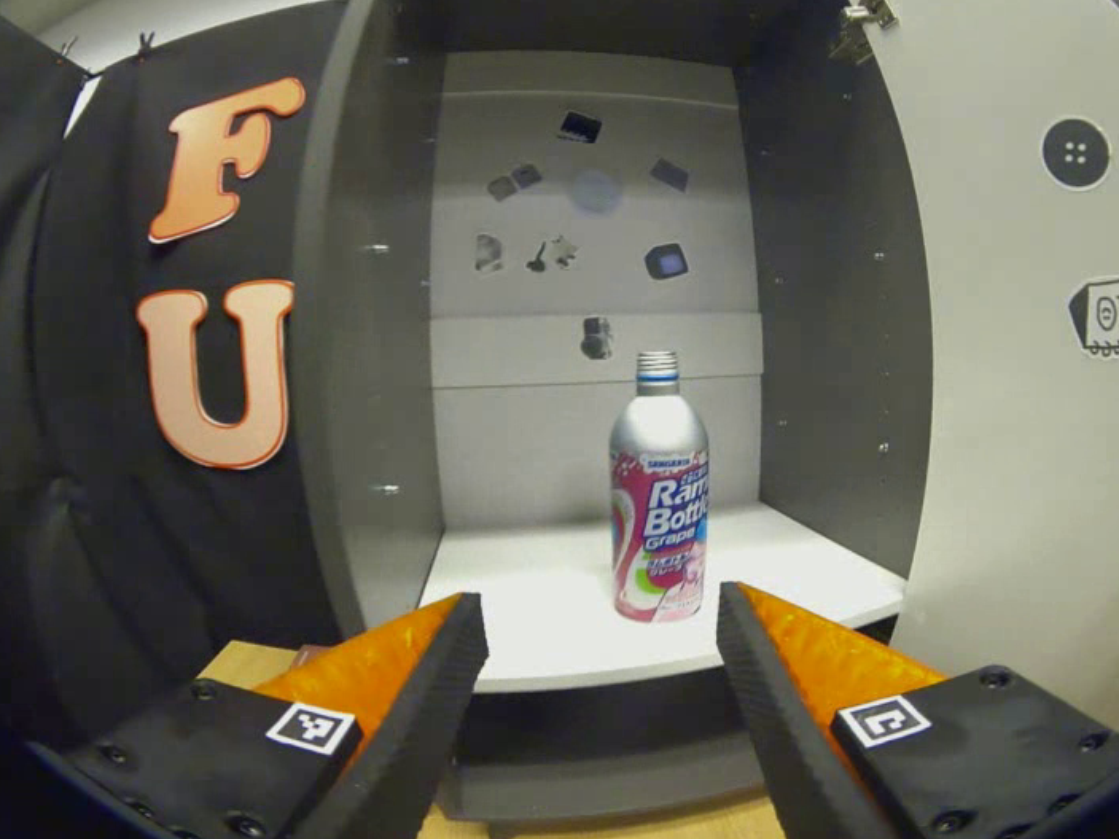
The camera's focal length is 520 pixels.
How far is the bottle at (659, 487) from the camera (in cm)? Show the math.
Physical size ≈ 6.4 cm
Edge pixels: (610, 487), (709, 487)
Size in pixels = 709 − 610 = 99 px
Depth = focal length × physical size ÷ size in pixels = 520 × 6.4 ÷ 99 = 33.6 cm
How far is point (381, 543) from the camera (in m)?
0.281
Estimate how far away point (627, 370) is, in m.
0.578
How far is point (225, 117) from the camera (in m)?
0.633
